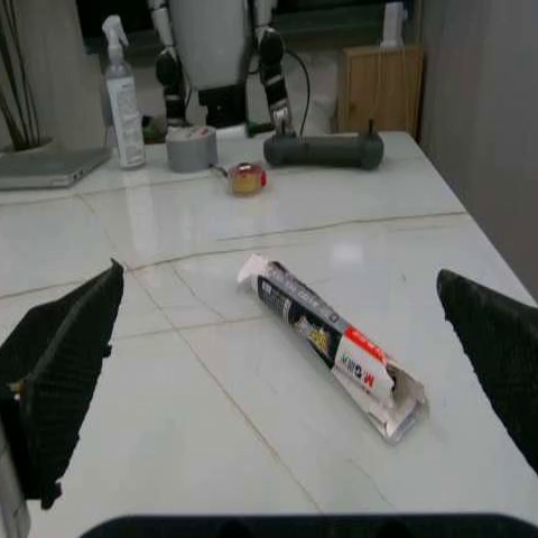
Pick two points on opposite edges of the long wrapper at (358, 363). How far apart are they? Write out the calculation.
Real span ≈ 19.4 cm
Edge pixels: (256, 254), (414, 423)
Apparent span = sqrt((414 - 256)^2 + (423 - 254)^2) = 231 px
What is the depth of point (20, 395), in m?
0.067
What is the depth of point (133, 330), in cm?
35.9
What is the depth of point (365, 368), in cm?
25.6
